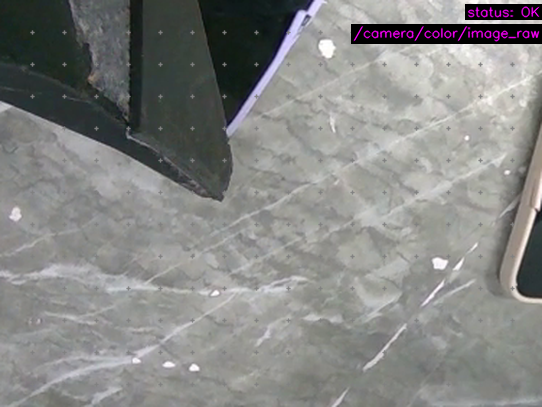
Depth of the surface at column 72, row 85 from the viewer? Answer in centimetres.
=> 8.5 cm
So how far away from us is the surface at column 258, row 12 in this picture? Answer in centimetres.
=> 23.4 cm
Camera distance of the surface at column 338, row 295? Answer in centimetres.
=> 28.3 cm
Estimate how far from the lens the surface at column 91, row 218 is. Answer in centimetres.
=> 25.3 cm
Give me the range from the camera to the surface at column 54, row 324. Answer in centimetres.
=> 26.0 cm
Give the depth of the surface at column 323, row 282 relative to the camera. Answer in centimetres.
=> 28.0 cm
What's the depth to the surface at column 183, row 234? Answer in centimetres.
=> 26.1 cm
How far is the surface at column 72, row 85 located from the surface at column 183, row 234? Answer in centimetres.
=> 17.9 cm
